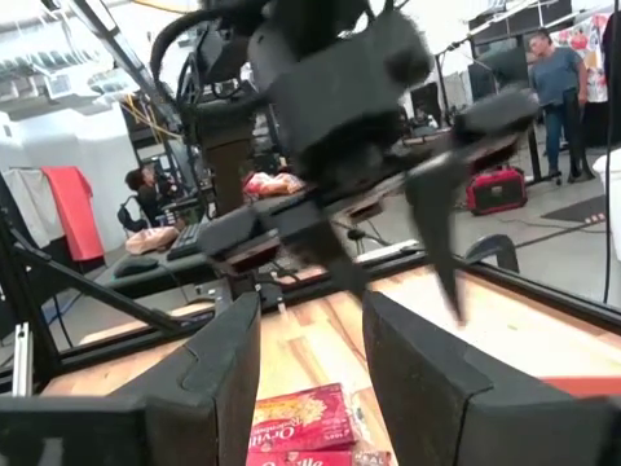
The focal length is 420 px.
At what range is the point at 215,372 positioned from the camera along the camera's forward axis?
0.208 ft

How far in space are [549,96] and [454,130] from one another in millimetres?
4123

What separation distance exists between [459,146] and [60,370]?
724 mm

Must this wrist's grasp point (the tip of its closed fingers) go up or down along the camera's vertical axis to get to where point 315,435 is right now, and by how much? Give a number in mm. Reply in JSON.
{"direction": "down", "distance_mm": 158}

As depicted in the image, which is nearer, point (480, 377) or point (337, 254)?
point (480, 377)

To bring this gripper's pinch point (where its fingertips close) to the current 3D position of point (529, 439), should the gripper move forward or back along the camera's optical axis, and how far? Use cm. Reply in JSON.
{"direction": "back", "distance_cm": 6.1}

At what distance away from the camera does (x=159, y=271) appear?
0.972m

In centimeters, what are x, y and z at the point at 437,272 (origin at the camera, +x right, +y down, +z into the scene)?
(6.3, 2.0, 21.3)

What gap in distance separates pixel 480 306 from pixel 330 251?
1.455 ft

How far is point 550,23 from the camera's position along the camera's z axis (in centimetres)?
424.7

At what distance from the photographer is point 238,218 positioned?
22.2 centimetres

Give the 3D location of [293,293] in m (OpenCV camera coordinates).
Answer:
(-0.033, 0.108, 0.751)

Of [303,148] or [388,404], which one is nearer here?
[388,404]

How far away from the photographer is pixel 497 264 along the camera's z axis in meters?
0.720

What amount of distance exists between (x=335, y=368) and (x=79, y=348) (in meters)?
0.480

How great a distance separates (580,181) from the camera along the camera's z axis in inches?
161.83

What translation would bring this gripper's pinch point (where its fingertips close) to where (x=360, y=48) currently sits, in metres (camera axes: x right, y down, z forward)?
(0.018, -0.096, 0.067)

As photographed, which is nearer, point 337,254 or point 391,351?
point 391,351

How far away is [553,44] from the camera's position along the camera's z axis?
4041 millimetres

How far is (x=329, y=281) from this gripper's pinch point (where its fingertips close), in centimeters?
66.4

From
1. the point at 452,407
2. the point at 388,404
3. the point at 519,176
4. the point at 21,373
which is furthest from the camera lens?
the point at 519,176

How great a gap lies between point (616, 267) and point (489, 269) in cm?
222.1

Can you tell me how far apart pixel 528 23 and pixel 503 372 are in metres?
5.197

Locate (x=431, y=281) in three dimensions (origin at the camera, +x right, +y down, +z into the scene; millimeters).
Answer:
(196, 80, 702)

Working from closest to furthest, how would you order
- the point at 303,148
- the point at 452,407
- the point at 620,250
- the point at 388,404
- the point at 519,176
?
the point at 452,407 → the point at 388,404 → the point at 303,148 → the point at 620,250 → the point at 519,176

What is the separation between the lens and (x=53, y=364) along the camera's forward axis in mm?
662

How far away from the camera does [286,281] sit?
797 millimetres
